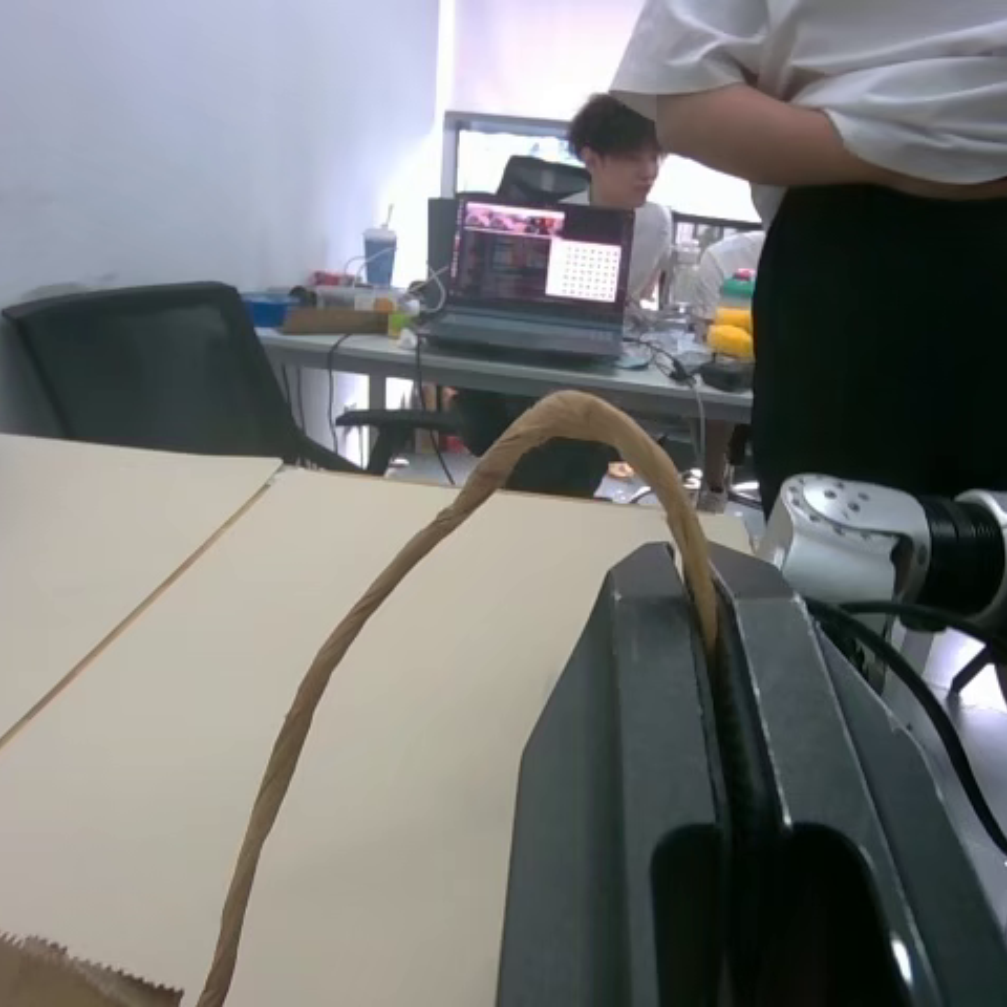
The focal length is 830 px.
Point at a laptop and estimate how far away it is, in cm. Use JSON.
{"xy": [536, 271], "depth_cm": 124.3}
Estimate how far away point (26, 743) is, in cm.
39.3
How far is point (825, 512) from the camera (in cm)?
36.7
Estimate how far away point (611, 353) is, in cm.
119.4
